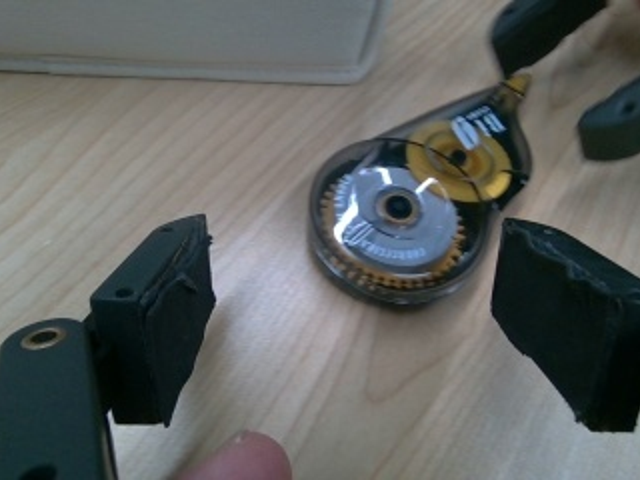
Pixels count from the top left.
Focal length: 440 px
In three-dimensional space, how far apart are the dispenser at (407,213) and the surface at (203,281)? A rough figure will do. Tell me briefly.
A string stretched from the dispenser at (407,213) to the surface at (203,281) would measure 6 cm.

In three-dimensional space, how far apart are the surface at (5,209) and the surface at (361,351)? A rough figure will do. Tell me briefly.
A string stretched from the surface at (5,209) to the surface at (361,351) would measure 11 cm.

In three-dimensional space, how far apart are the surface at (117,221) and the surface at (553,251)? A rough figure will do. Tell me briefly.
A string stretched from the surface at (117,221) to the surface at (553,251) would measure 11 cm.

In three-dimensional space, how far apart are the surface at (1,209) and the surface at (403,215)? A rough figure will do. Tell me briefly.
A string stretched from the surface at (1,209) to the surface at (403,215) would measure 12 cm.

